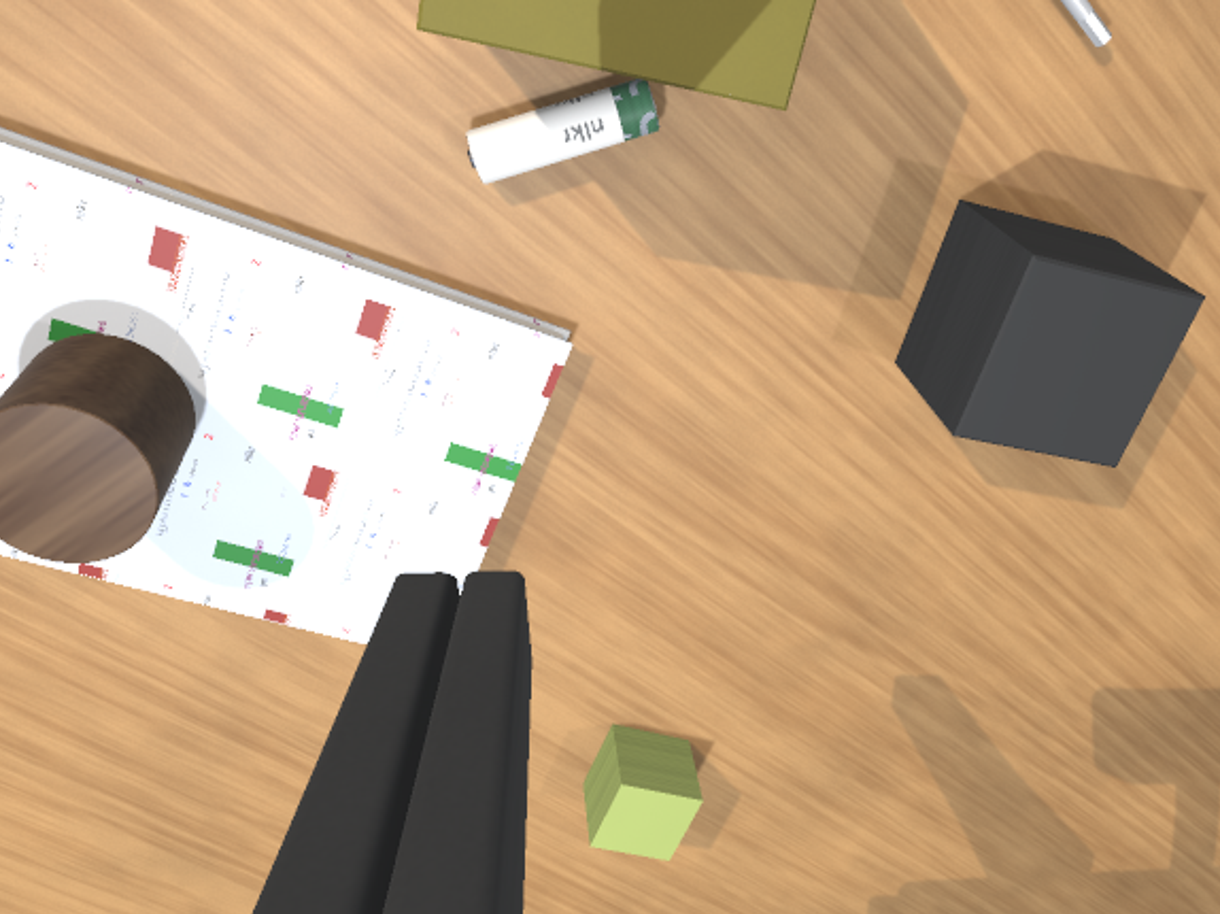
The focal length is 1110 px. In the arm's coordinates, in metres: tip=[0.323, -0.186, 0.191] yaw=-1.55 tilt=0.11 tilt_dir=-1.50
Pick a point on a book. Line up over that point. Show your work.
Book: at (283, 379)
Spot straight below the gripper: (473, 173)
Error right in the image ≈ -0.059 m
Error up in the image ≈ -0.053 m
Image right, in the arm's axes = (cos(yaw), sin(yaw)) = (cos(-1.55), sin(-1.55)) = (0.021, -1.000)
Image up, in the arm's axes = (-sin(yaw), cos(yaw)) = (1.000, 0.021)
Move = error right × image right + error up × image up = -0.059 × (0.021, -1.000) + (-0.053) × (1.000, 0.021) = (-0.054, 0.058) m
New position = tip + move = (0.323, -0.186) + (-0.054, 0.058) = (0.269, -0.128) m
Length of the move = √((-0.054)² + 0.058²) = 0.079 m
Lined up already (within 0.02 m)? 0.079 ≥ 0.02, so no
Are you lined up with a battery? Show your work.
Battery: at (562, 130)
Spot straight below the gripper: (473, 173)
Error right in the image ≈ 0.024 m
Error up in the image ≈ 0.013 m
Image right, in the arm's axes = (cos(yaw), sin(yaw)) = (cos(-1.55), sin(-1.55)) = (0.021, -1.000)
Image up, in the arm's axes = (-sin(yaw), cos(yaw)) = (1.000, 0.021)
Move = error right × image right + error up × image up = 0.024 × (0.021, -1.000) + 0.013 × (1.000, 0.021) = (0.014, -0.024) m
New position = tip + move = (0.323, -0.186) + (0.014, -0.024) = (0.337, -0.210) m
Length of the move = √(0.014² + (-0.024)²) = 0.028 m
Lined up (within 0.02 m)? 0.028 ≥ 0.02, so no
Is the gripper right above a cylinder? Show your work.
Cylinder: at (83, 449)
Spot straight below the gripper: (473, 173)
Error right in the image ≈ -0.100 m
Error up in the image ≈ -0.048 m
Image right, in the arm's axes = (cos(yaw), sin(yaw)) = (cos(-1.55), sin(-1.55)) = (0.021, -1.000)
Image up, in the arm's axes = (-sin(yaw), cos(yaw)) = (1.000, 0.021)
Move = error right × image right + error up × image up = -0.100 × (0.021, -1.000) + (-0.048) × (1.000, 0.021) = (-0.050, 0.099) m
New position = tip + move = (0.323, -0.186) + (-0.050, 0.099) = (0.273, -0.087) m
Length of the move = √((-0.050)² + 0.099²) = 0.111 m
Lined up (within 0.02 m)? 0.111 ≥ 0.02, so no
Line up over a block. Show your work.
Block: at (1042, 334)
Spot straight below the gripper: (473, 173)
Error right in the image ≈ 0.148 m
Error up in the image ≈ -0.037 m
Image right, in the arm's axes = (cos(yaw), sin(yaw)) = (cos(-1.55), sin(-1.55)) = (0.021, -1.000)
Image up, in the arm's axes = (-sin(yaw), cos(yaw)) = (1.000, 0.021)
Move = error right × image right + error up × image up = 0.148 × (0.021, -1.000) + (-0.037) × (1.000, 0.021) = (-0.034, -0.149) m
New position = tip + move = (0.323, -0.186) + (-0.034, -0.149) = (0.289, -0.335) m
Length of the move = √((-0.034)² + (-0.149)²) = 0.153 m
Lined up already (within 0.02 m)? 0.153 ≥ 0.02, so no
